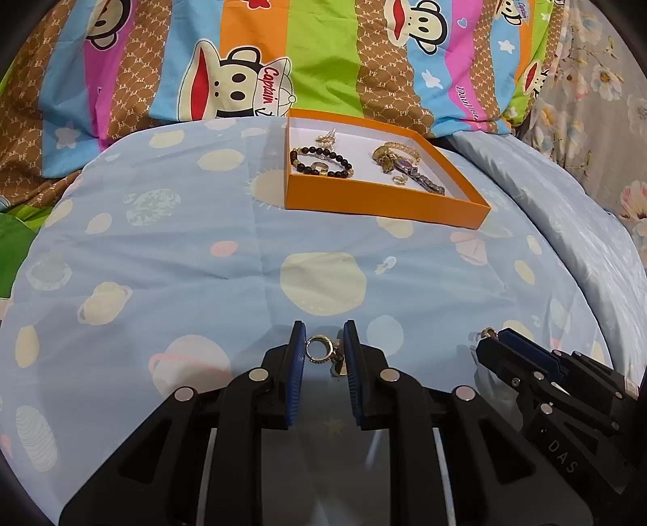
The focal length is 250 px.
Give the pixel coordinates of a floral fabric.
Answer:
(598,101)

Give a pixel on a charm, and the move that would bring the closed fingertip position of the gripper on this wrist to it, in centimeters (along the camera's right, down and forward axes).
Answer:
(319,350), offset (-0.2, 1.1, -0.4)

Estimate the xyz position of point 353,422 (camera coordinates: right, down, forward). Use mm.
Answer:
(15, 78, 104)

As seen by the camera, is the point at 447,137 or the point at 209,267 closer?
the point at 209,267

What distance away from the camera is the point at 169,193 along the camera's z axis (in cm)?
18.7

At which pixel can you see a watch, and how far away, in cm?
(420, 178), 27.5 cm

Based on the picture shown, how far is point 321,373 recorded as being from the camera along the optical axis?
11.9 centimetres

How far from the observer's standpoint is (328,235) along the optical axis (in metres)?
0.185

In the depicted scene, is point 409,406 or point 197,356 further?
point 197,356

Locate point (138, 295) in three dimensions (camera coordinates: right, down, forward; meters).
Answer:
(-0.115, 0.020, 0.123)

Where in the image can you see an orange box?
(380, 204)

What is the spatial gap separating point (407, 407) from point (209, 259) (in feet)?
0.462

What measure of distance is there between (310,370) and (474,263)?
17.3cm

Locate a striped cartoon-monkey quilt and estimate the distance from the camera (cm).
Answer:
(227, 73), 31.0 cm

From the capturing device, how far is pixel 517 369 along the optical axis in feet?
0.318

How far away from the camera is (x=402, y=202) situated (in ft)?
0.661

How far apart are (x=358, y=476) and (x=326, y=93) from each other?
53.8 centimetres

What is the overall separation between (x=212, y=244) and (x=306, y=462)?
145mm

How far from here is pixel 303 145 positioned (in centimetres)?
28.5

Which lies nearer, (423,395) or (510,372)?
(423,395)

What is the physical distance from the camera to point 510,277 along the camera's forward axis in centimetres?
19.7

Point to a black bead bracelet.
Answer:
[321, 161]

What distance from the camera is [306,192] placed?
0.186m
